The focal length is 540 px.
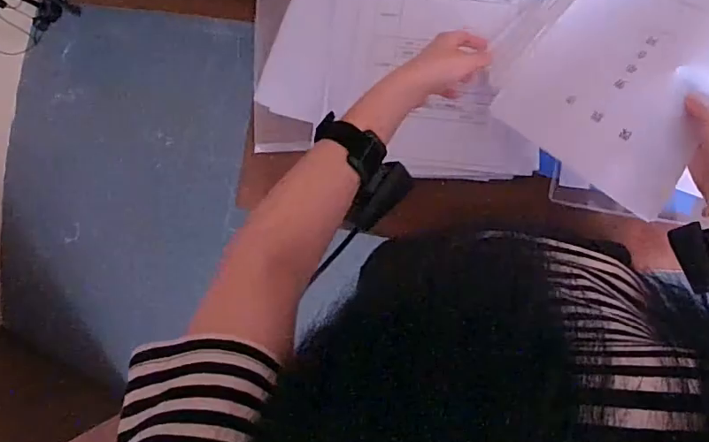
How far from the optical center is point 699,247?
421 mm

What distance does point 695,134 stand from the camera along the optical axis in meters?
0.450

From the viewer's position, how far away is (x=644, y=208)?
47.2cm

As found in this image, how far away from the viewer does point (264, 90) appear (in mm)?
646

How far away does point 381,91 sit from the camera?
1.504 feet

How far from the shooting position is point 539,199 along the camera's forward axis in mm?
586
